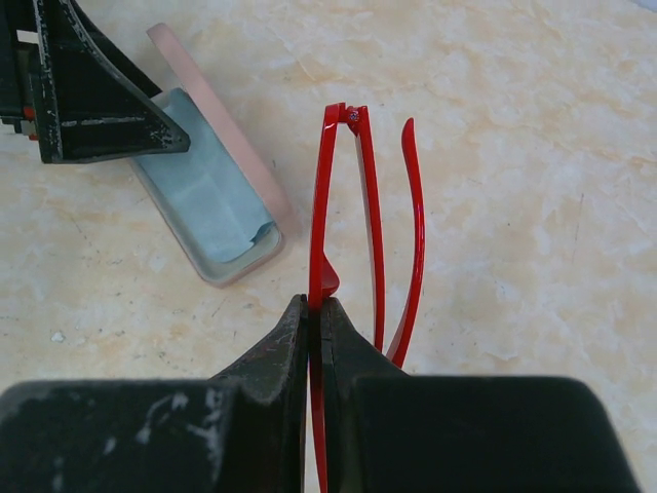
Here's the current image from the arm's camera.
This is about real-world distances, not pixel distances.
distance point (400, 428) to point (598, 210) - 15in
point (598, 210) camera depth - 14in
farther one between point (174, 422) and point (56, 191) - point (56, 191)
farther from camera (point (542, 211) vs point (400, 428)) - point (542, 211)
